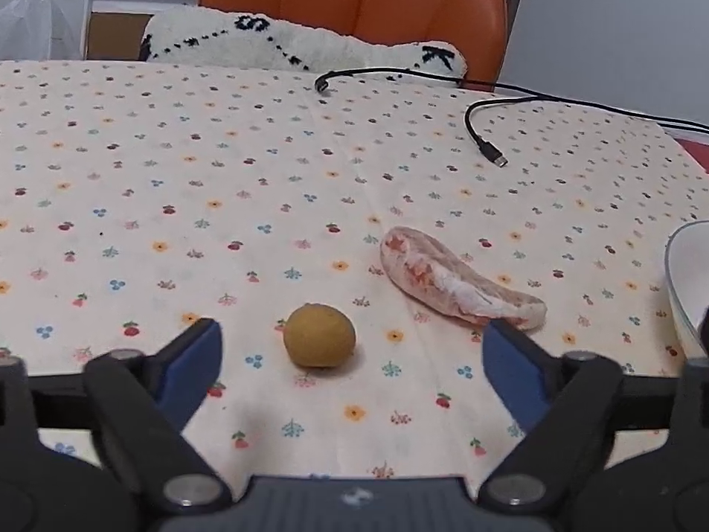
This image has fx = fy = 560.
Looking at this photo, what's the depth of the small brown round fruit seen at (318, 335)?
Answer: 0.203 meters
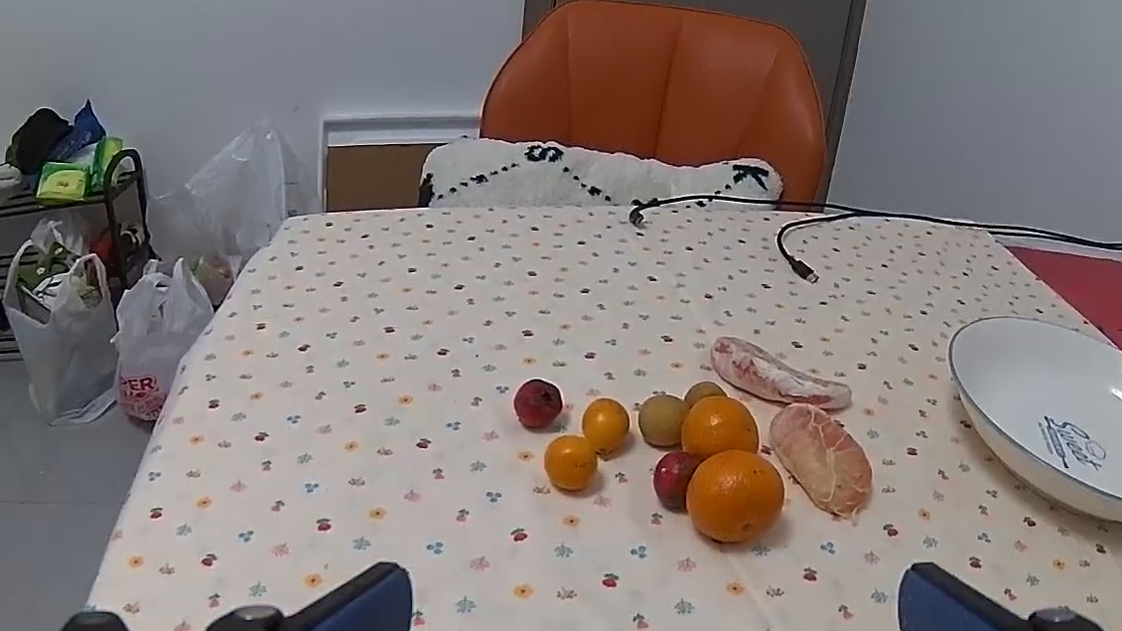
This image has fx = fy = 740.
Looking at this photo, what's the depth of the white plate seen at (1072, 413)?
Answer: 0.449 meters
